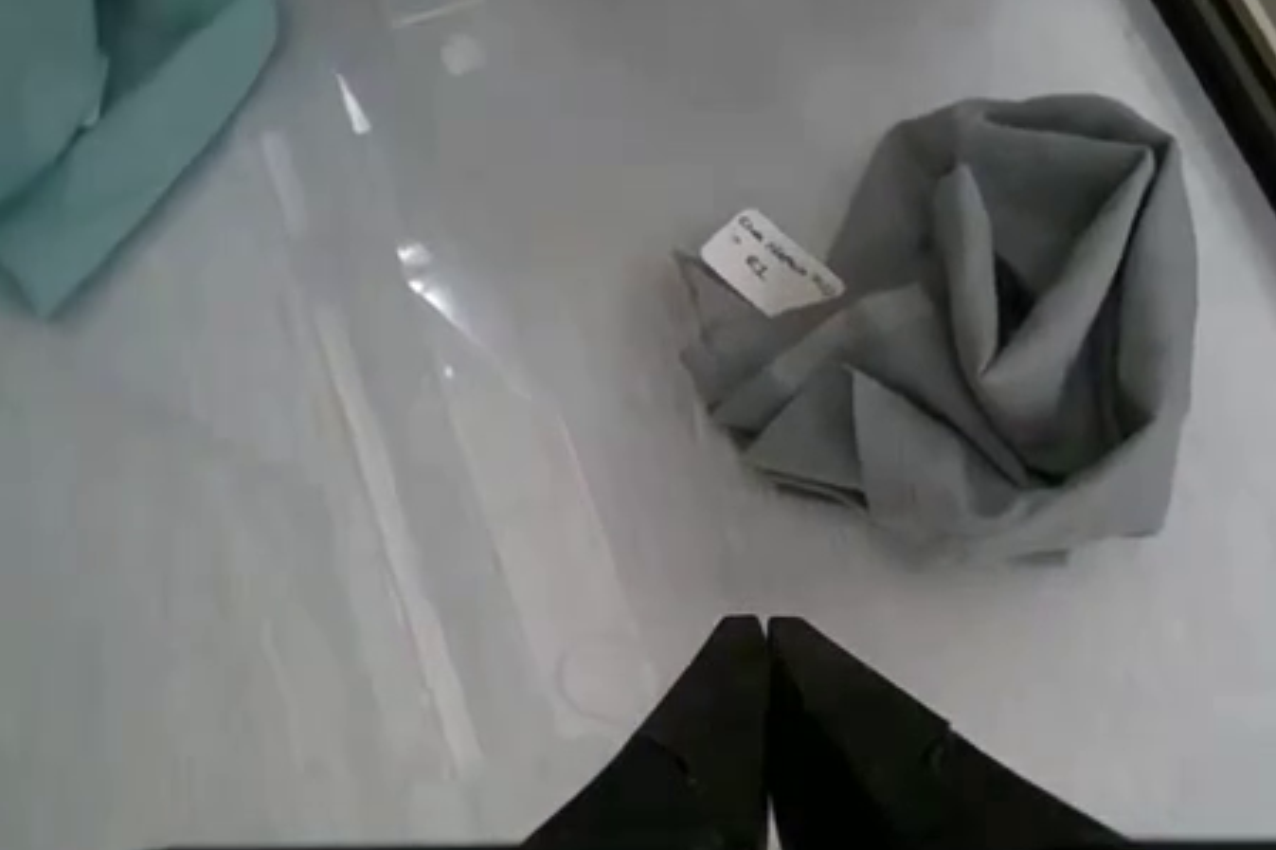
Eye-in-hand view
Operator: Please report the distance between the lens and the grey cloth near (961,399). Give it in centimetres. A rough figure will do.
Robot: 29 cm
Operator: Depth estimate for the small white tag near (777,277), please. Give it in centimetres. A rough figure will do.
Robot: 35 cm
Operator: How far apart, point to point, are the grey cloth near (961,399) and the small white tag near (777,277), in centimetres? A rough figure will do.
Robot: 9 cm
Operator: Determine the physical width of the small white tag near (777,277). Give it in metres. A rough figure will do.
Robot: 0.04 m
